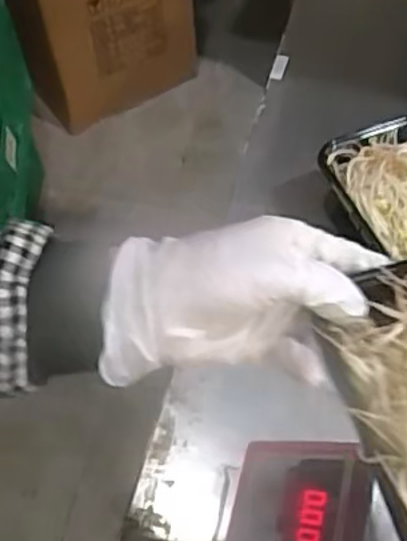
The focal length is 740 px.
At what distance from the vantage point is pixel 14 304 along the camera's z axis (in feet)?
1.126

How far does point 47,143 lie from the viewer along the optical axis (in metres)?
1.994

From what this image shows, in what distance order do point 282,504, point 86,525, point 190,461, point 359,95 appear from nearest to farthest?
point 282,504 → point 190,461 → point 359,95 → point 86,525

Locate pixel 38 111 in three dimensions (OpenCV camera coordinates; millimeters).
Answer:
(-430, -417, 1942)

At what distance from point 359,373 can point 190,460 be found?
28.1cm

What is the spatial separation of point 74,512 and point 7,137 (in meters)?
0.709

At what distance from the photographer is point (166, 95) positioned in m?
1.987

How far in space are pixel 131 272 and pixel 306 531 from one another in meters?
0.251

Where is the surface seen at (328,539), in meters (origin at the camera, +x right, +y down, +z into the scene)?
(0.081, 0.171, 0.485)

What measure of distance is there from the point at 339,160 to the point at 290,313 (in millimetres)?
347

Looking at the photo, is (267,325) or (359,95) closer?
(267,325)

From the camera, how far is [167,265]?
1.109 feet

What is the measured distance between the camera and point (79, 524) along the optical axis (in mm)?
1421

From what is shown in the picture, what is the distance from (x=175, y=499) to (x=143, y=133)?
151.1 cm

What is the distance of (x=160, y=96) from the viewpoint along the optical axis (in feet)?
6.470

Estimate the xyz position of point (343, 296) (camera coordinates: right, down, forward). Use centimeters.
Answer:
(6.6, 1.2, 34.6)

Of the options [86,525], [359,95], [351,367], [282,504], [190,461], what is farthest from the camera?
[86,525]

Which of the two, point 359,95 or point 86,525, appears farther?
point 86,525

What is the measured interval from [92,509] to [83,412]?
0.183 m

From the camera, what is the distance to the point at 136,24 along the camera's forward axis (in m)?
1.719

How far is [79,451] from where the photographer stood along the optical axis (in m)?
1.487

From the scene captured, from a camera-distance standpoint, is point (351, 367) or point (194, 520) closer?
point (351, 367)

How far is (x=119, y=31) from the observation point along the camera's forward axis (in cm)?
175.9
